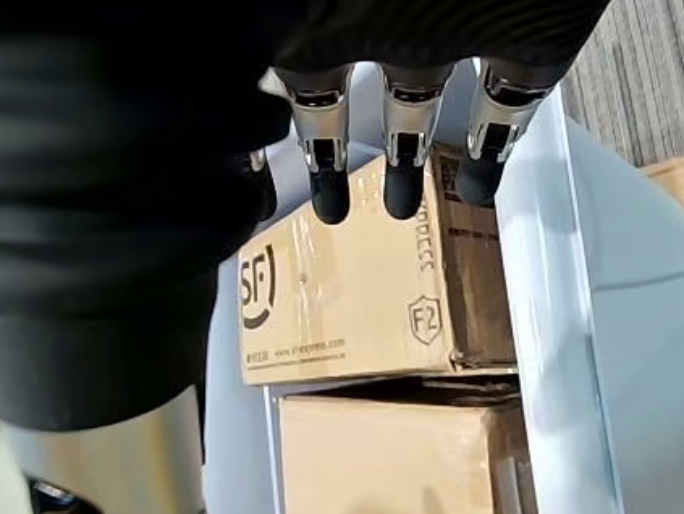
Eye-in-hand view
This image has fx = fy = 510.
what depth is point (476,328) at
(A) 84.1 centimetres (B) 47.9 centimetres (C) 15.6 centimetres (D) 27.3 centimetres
(D)
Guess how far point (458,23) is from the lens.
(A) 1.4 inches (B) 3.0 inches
(B)
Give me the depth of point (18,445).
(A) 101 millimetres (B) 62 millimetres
(B)
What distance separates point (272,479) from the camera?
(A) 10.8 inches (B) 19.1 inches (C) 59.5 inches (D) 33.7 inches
(B)
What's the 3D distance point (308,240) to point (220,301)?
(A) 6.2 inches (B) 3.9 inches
(A)
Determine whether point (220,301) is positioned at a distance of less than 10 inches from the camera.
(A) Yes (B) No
(B)
